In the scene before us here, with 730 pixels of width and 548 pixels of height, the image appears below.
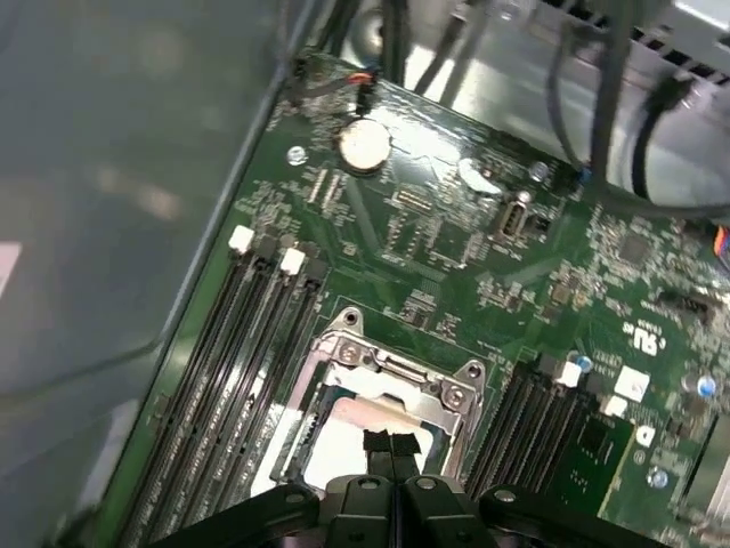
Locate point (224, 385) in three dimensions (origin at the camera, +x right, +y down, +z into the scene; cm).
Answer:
(-5.7, 4.3, 18.3)

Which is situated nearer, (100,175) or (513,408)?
(100,175)

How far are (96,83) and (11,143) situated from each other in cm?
2.0

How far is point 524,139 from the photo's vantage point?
0.669 ft

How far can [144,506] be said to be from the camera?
182 millimetres

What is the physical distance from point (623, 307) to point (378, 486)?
0.465 feet

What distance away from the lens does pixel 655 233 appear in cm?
19.4

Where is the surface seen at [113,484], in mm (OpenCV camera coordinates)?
(-103, 84, 182)

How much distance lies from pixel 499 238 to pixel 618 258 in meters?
0.055

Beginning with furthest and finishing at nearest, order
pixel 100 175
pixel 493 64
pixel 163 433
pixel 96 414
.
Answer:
pixel 493 64, pixel 163 433, pixel 96 414, pixel 100 175

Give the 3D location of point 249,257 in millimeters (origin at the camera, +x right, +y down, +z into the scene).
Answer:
(-45, -9, 177)

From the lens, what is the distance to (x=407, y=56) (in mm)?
204

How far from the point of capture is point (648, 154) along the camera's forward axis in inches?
8.17

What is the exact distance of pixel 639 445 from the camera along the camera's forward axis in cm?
19.5

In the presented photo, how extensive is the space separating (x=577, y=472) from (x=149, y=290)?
0.173m

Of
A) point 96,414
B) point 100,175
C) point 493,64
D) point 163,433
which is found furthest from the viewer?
point 493,64

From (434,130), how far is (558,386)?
115mm

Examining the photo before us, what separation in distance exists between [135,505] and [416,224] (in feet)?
0.534

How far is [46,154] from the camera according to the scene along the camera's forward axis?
3.12 inches

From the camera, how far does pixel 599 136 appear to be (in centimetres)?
14.7

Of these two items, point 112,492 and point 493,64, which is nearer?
point 112,492

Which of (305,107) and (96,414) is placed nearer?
(96,414)

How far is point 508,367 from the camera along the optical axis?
0.191 meters
